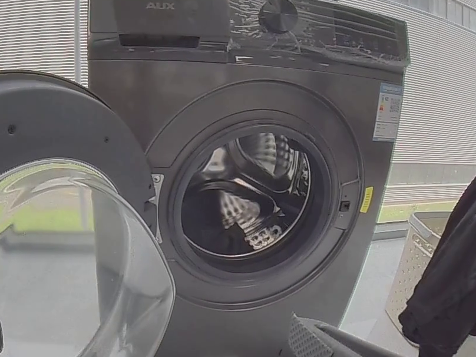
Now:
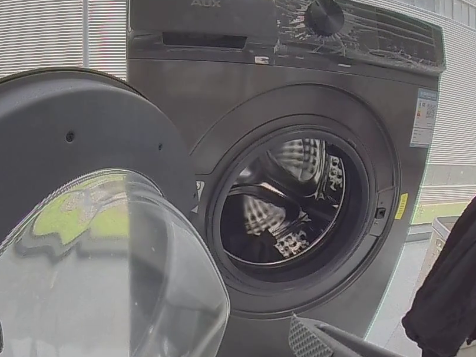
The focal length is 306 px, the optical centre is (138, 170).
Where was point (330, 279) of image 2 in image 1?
[296, 271]
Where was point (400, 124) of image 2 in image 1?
[362, 118]
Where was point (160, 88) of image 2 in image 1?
[117, 87]
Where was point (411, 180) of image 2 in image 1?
[376, 174]
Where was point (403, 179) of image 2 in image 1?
[368, 173]
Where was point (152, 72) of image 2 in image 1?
[110, 72]
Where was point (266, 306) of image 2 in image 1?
[233, 296]
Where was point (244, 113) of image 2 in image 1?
[200, 109]
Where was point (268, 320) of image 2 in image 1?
[237, 310]
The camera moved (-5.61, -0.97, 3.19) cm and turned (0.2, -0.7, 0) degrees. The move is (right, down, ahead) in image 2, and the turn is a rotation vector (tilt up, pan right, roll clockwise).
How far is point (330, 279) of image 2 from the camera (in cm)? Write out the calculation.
In image 1: (296, 271)
Lens distortion: too large to triangulate
Depth by eye ≈ 54.8 cm
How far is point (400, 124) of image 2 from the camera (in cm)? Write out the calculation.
In image 1: (362, 118)
Lens distortion: too large to triangulate
Depth by eye ≈ 44.8 cm
